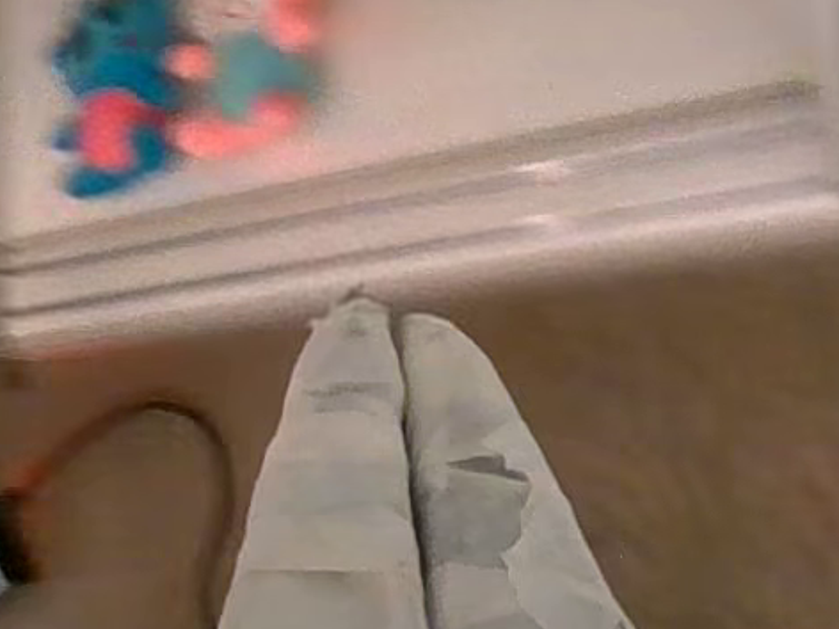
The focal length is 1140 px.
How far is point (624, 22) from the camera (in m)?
0.882
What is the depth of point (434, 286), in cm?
101.4
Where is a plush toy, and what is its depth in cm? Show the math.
Position in the image: (116, 39)
Opposite edges: (70, 93), (179, 91)
Size in the image = √((179 − 70)² + (93 − 91)²) = 109 px
Actual size ≈ 9.9 cm
Depth = focal length × actual size ÷ size in the image = 1140 × 9.9 ÷ 109 = 103.5 cm
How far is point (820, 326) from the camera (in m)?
0.883
